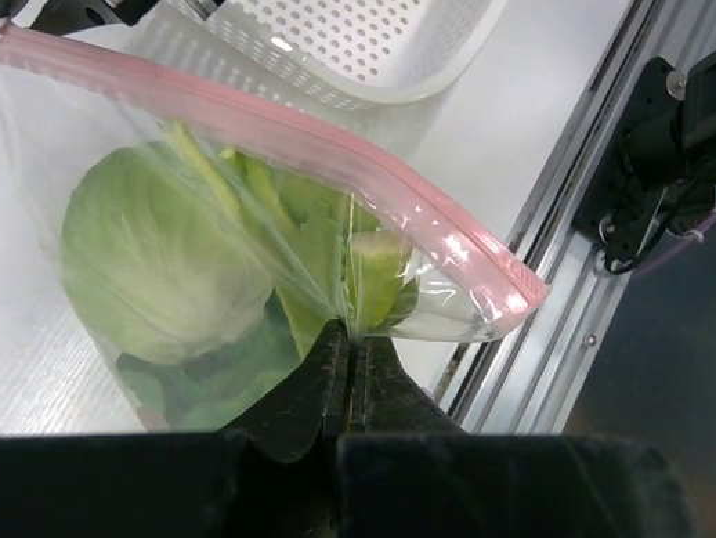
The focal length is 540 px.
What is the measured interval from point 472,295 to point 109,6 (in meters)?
0.15

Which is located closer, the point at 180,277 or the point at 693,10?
the point at 180,277

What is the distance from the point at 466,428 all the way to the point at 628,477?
0.41m

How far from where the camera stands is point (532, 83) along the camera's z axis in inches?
18.57

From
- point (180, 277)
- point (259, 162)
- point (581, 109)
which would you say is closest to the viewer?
point (259, 162)

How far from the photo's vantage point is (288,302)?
6.58 inches

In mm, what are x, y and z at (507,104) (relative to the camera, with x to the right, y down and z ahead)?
(130, -142, 462)

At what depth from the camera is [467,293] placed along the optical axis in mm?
123

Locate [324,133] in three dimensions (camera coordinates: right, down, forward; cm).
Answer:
(-0.9, -3.5, 14.2)

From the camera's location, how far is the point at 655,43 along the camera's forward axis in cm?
51.6

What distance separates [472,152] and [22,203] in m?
0.33

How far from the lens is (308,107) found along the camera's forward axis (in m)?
0.40

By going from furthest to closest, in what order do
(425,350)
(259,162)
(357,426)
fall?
(425,350), (259,162), (357,426)

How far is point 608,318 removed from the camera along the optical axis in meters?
0.47

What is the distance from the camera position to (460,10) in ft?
1.34

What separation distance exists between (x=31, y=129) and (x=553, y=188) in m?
0.40

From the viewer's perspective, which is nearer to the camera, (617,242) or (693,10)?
(617,242)

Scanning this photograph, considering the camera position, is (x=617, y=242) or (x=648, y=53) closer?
(x=617, y=242)

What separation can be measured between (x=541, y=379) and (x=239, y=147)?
36.8 cm

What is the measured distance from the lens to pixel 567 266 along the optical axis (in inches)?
18.35

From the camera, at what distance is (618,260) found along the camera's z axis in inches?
18.68

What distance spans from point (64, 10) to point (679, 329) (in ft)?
1.74

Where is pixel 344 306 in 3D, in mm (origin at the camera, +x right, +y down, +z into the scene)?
(-3, 9, 137)
